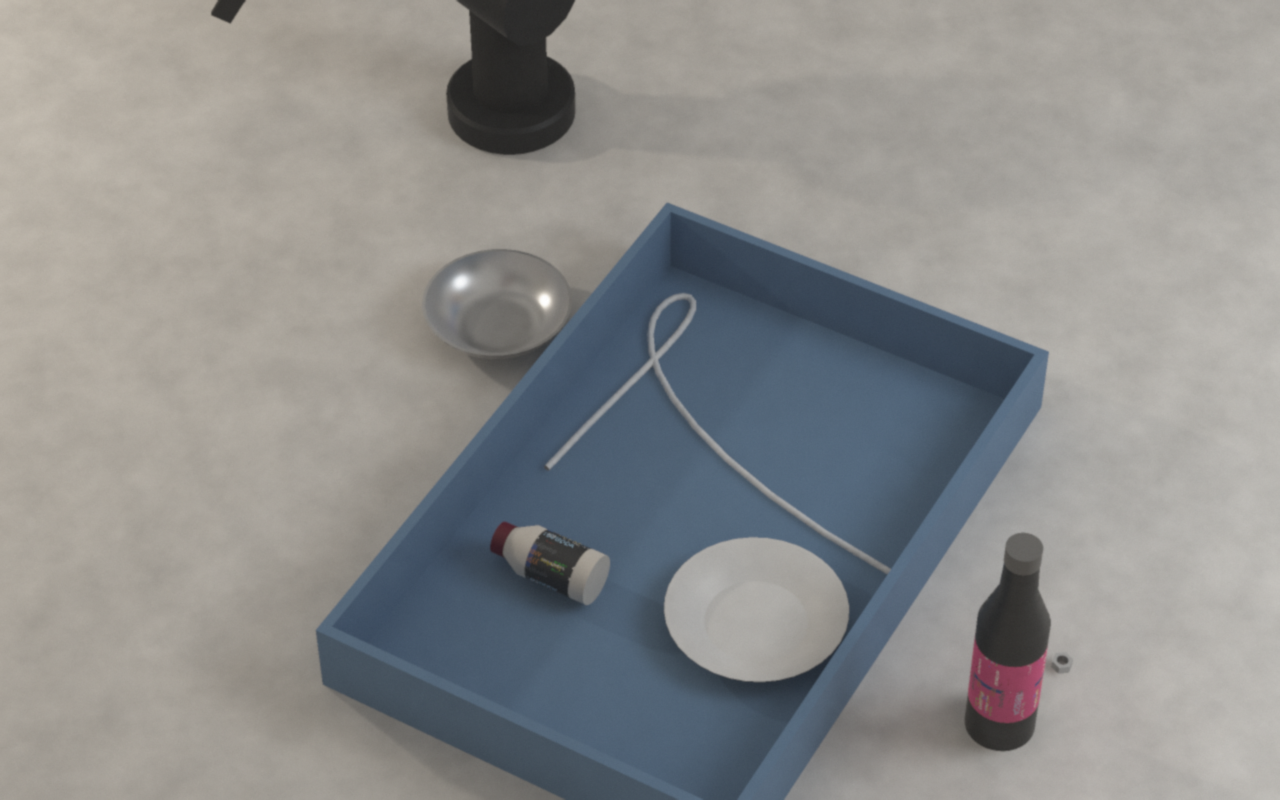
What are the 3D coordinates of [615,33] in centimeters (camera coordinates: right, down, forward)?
(-2.6, -38.5, 318.2)

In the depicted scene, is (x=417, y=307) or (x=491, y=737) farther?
(x=417, y=307)

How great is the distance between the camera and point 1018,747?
255.1cm

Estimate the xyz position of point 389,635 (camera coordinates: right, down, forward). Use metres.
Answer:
(-0.217, 0.204, 2.632)

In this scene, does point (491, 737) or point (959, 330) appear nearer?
point (491, 737)

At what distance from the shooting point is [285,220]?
299.1cm

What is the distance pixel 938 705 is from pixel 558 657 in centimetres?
32.8

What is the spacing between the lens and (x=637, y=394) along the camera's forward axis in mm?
2826

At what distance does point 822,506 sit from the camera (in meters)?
2.731

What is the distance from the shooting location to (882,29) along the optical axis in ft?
10.451

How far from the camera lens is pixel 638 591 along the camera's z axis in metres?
2.665

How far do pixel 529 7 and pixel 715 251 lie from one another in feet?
0.981

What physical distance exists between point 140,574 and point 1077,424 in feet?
2.838

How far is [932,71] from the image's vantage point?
3140 millimetres

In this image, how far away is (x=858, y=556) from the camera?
2.687 metres

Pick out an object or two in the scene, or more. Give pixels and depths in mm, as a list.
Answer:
- bottle (1009, 652): 2452 mm

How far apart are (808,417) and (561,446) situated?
231 millimetres

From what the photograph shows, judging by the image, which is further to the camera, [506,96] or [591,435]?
[506,96]
